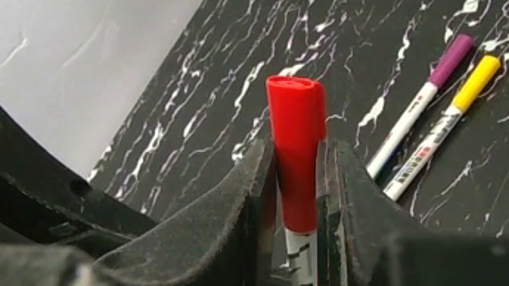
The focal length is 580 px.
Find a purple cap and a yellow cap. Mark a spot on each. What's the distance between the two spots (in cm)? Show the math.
Purple cap: at (462, 44), depth ~ 40.6 cm
Yellow cap: at (487, 67), depth ~ 38.0 cm
Difference in the image plane ~ 1.9 cm
Depth difference = 40.6 - 38.0 = 2.6 cm
Total distance = sqrt(difference in the image plane**2 + depth difference**2) = sqrt(1.9**2 + 2.6**2) = 3.2 cm
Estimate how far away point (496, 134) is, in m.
0.359
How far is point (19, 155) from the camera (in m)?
0.162
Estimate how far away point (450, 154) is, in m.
0.373
